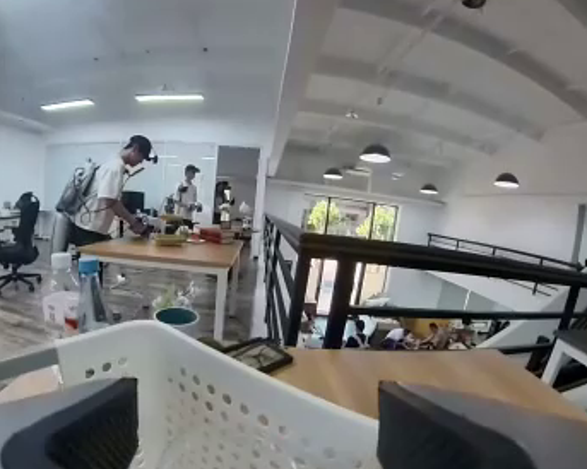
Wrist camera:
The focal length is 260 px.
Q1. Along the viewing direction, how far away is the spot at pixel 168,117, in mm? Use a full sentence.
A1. From the viewpoint of this photo, the spot at pixel 168,117 is 4878mm away.

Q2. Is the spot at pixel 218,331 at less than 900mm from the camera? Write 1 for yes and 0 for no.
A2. 0

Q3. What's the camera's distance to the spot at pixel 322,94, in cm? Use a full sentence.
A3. The range from the camera to the spot at pixel 322,94 is 492.2cm.

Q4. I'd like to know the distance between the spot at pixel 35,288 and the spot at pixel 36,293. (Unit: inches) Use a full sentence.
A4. The actual distance between the spot at pixel 35,288 and the spot at pixel 36,293 is close to 8.3in.

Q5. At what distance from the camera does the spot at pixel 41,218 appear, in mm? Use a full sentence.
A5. The range from the camera to the spot at pixel 41,218 is 4897mm.

